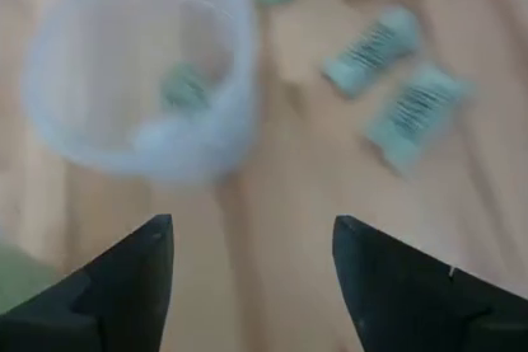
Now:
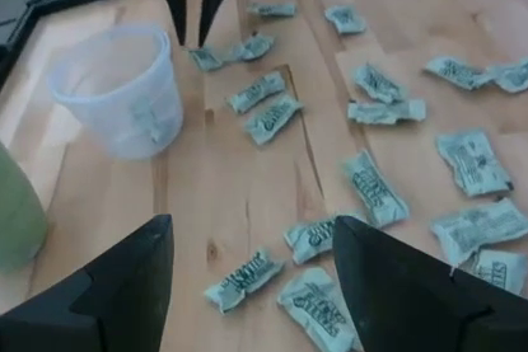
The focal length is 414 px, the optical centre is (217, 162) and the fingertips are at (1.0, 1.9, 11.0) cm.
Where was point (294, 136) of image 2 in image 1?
[456, 155]
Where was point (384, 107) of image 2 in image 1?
out of view
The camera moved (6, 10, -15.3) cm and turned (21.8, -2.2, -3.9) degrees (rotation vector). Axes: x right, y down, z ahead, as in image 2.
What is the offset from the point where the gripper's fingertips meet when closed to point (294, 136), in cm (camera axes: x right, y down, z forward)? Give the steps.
Same point in image 1: (456, 155)
Lens distortion: small
Corrected for the turn = (456, 155) rotated by (-21.8, 2.2, 3.9) degrees = (492, 341)
Disparity in y = 341 - 136 = 205 px
Pixels from centre = 341 - 162 = 179 px
Depth = (focal length × move down - pixels from centre × move ahead) / disparity = (414 × 10 - 179 × (-15.3)) / 205 = (4140 - (-2738.7)) / 205 = 6878.7 / 205 = 33.6 cm
Right of the camera = (x - centre x) × depth / focal length = (294 - 217) × 33.6 / 414 = 6.2 cm
Down from the camera = (y - centre y) × depth / focal length = (136 - 162) × 33.6 / 414 = -2.1 cm
Offset = (right, down, depth) - fingertips = (6.2, -2.1, 33.6) - (1.0, 1.9, 11.0) = (5.2, -4.0, 22.6) cm
Between the fingers? no
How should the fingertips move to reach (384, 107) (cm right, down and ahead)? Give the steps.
Same point in image 1: out of view, so can't triangulate
Depth ≈ 33.4 cm
Right of the camera = (x - centre x) × depth / focal length = (384 - 217) × 33.4 / 414 = 13.5 cm
Down from the camera = (y - centre y) × depth / focal length = (107 - 162) × 33.4 / 414 = -4.4 cm
Offset = (right, down, depth) - fingertips = (13.5, -4.4, 33.4) - (1.0, 1.9, 11.0) = (12.5, -6.3, 22.4) cm
Between the fingers? no
